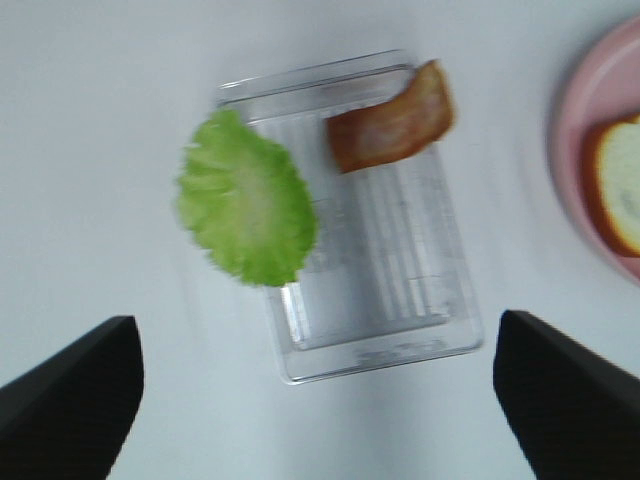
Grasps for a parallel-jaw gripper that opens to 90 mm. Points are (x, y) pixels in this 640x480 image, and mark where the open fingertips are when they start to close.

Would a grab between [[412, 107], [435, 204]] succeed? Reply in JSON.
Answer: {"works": false, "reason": "finger_hits_object"}

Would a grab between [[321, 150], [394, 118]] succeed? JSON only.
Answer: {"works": false, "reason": "finger_hits_object"}

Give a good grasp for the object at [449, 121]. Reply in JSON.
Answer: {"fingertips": [[408, 59], [426, 158]]}

